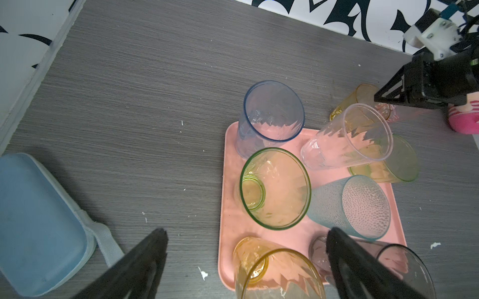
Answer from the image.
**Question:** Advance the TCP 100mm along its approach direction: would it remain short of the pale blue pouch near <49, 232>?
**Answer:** no

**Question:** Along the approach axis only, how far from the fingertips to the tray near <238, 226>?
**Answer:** Around 138mm to go.

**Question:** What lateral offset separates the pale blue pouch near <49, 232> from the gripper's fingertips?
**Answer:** About 242mm left.

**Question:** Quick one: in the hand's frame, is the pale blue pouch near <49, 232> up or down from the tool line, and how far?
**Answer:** It's 98mm down in the gripper's frame.

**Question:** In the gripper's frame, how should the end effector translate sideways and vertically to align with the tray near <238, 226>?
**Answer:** The gripper should go 10mm left and 165mm down.

